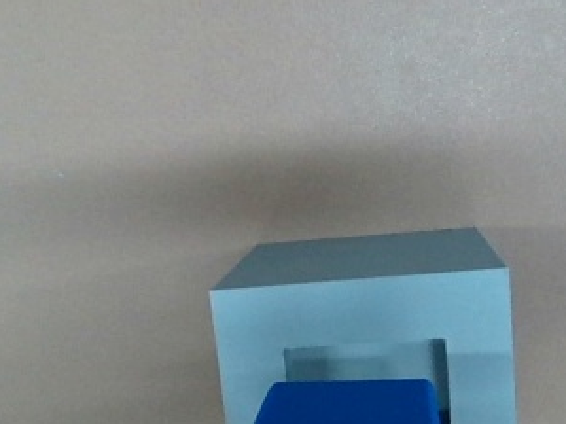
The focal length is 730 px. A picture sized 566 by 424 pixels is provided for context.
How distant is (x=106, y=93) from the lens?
0.30 meters

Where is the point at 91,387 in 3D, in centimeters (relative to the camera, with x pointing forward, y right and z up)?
(31.8, -8.0, -7.4)

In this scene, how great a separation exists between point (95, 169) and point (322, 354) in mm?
129

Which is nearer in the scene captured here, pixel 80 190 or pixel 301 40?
pixel 301 40

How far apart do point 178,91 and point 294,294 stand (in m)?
0.11

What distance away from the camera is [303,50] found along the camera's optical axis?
286mm

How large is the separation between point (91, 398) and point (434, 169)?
173 mm

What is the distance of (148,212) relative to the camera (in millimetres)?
304

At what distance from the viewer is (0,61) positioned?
0.30 m

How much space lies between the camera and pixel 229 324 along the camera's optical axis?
0.22 metres

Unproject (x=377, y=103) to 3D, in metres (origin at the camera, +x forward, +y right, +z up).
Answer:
(0.284, 0.037, 0.042)

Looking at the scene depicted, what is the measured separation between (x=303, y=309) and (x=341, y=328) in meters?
0.01

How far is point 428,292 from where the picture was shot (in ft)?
0.70

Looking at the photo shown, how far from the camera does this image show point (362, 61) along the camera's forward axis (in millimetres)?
283

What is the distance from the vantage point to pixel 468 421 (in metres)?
0.21

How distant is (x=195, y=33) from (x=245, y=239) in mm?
82

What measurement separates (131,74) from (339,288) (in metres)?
0.13

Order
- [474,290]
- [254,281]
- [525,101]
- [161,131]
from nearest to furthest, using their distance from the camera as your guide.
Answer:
[474,290]
[254,281]
[525,101]
[161,131]

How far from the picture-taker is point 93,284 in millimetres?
311

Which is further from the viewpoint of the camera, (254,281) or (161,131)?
(161,131)

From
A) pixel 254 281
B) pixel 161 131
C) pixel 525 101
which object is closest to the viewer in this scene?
pixel 254 281

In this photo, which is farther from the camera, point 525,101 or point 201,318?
point 201,318

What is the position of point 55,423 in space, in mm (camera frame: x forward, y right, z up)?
(323, -96, -91)
